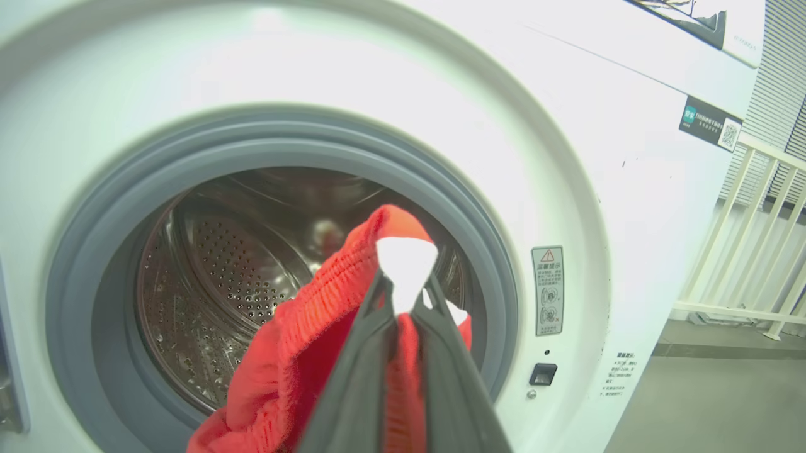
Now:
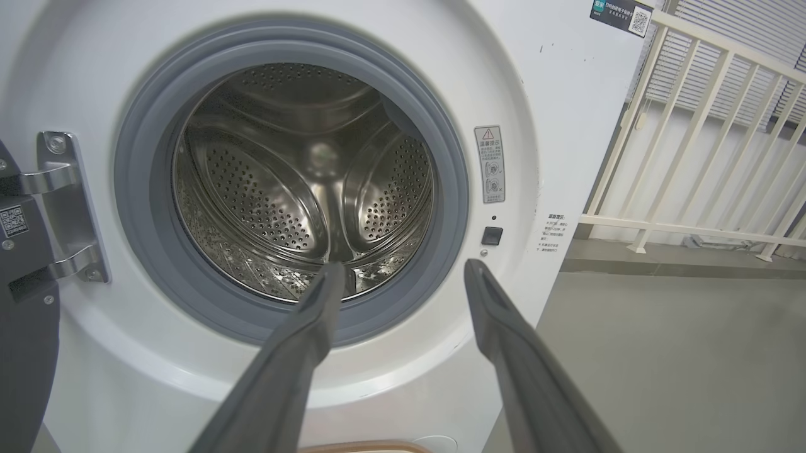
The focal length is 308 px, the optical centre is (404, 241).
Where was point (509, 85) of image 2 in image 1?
[581, 202]
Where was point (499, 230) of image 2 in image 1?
[551, 367]
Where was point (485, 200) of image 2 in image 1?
[537, 332]
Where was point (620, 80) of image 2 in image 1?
[704, 198]
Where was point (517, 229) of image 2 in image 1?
[574, 367]
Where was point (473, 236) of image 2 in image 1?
[519, 374]
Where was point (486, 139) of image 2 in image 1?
[545, 262]
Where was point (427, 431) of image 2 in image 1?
out of view
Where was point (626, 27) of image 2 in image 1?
[715, 141]
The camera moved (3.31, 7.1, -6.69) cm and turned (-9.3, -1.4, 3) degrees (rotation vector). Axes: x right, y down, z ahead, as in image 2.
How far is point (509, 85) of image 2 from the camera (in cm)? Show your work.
In image 1: (581, 202)
Lens distortion: small
Corrected for the turn = (581, 202) rotated by (9.3, 1.4, -3) degrees = (594, 139)
Disparity in x = 594 - 509 = 85 px
Pixels from centre = 594 - 404 = 190 px
Depth = (focal length * move right - pixels from centre * move ahead) / disparity = (308 * 3.31 - 190 * (-6.69)) / 85 = (1019.48 - (-1271.1)) / 85 = 2290.58 / 85 = 26.9 cm
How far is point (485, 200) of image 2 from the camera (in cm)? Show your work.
In image 1: (537, 332)
Lens distortion: small
Corrected for the turn = (537, 332) rotated by (9.3, 1.4, -3) degrees = (545, 273)
Disparity in y = 273 - 200 = 73 px
Pixels from centre = 273 - 241 = 32 px
Depth = (focal length * move down - pixels from centre * move ahead) / disparity = (308 * 7.1 - 32 * (-6.69)) / 73 = (2186.8 - (-214.08)) / 73 = 2400.88 / 73 = 32.9 cm
